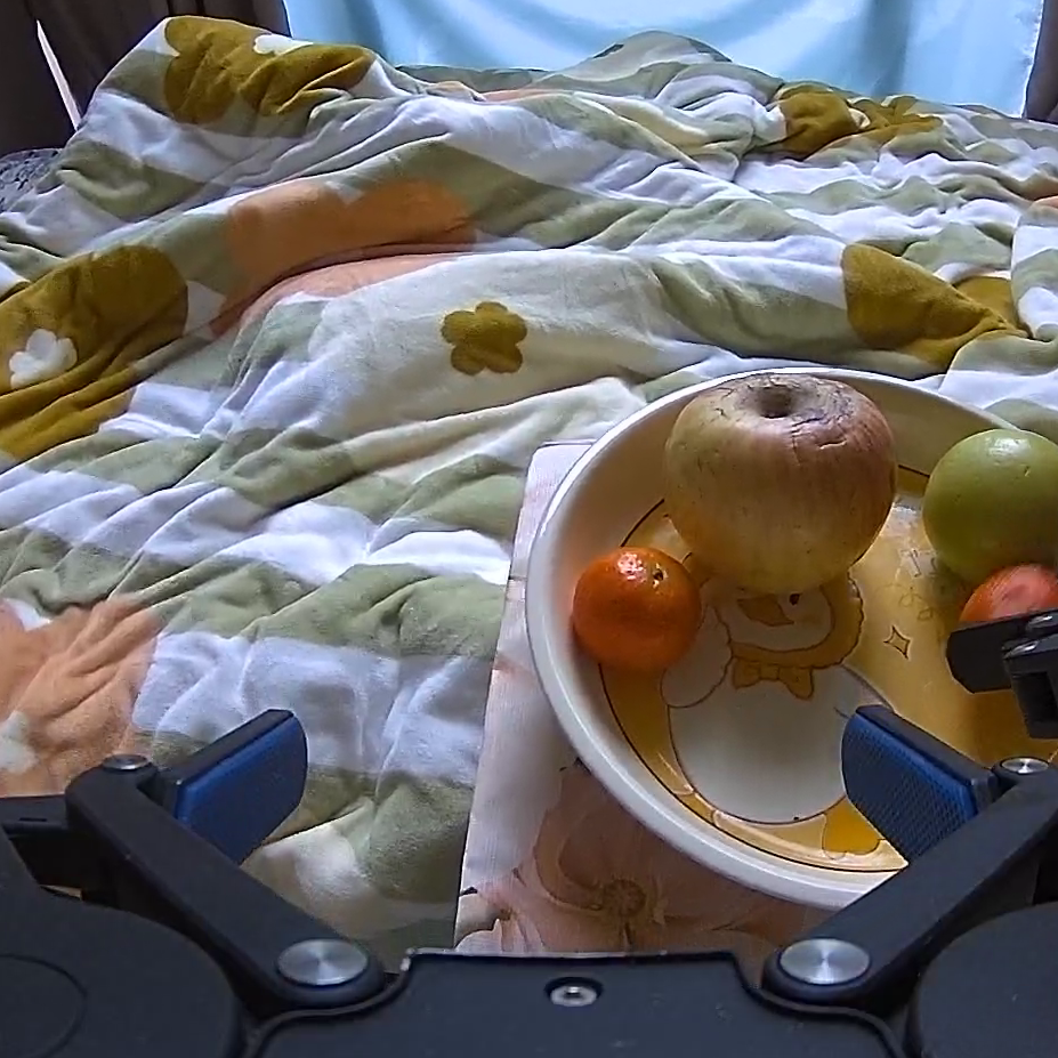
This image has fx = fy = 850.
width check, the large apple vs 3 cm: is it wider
yes
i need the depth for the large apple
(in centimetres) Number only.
22.5
